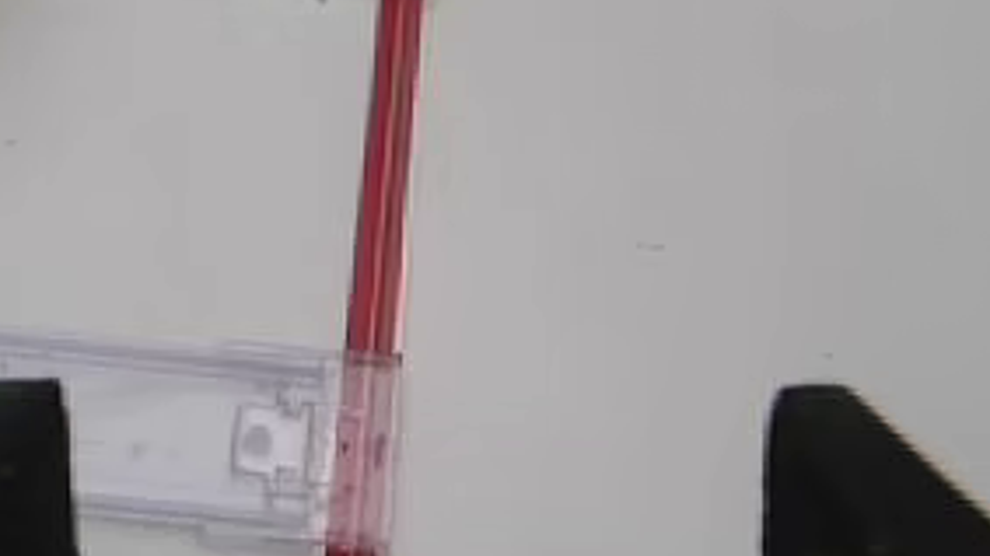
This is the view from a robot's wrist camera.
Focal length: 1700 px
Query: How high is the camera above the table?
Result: 332 mm
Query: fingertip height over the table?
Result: 214 mm
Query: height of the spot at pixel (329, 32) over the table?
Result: 0 mm
